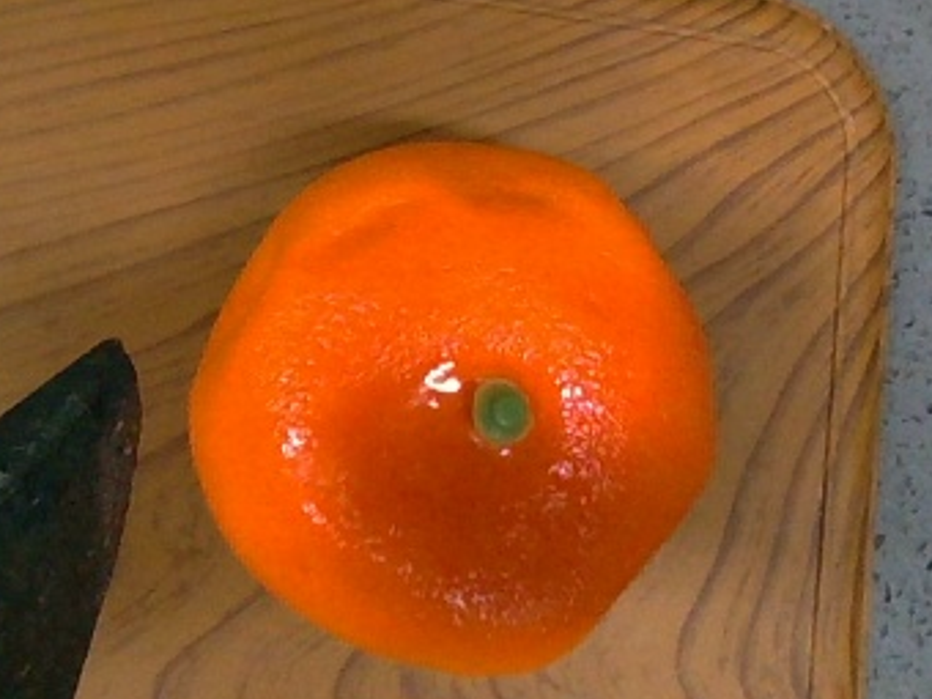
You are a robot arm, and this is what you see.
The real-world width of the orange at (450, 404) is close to 0.067 m.
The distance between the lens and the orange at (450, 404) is 0.136 m.
